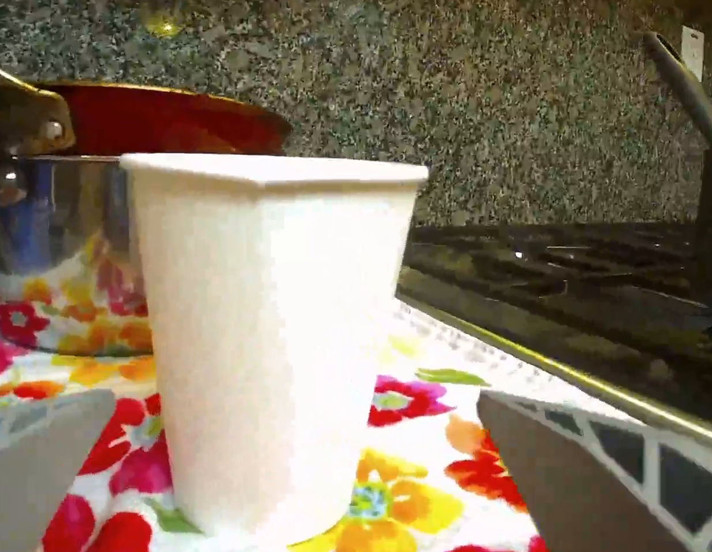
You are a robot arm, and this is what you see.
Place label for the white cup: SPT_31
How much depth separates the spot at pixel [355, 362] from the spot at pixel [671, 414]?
9.2 cm
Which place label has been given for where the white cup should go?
The white cup should go to SPT_31.
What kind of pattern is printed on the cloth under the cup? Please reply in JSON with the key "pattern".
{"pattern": "floral"}
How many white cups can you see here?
There is one white cup.
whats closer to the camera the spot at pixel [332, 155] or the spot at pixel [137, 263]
The spot at pixel [137, 263]
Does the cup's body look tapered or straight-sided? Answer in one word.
Tapered
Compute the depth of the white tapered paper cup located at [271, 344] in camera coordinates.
13.8 cm
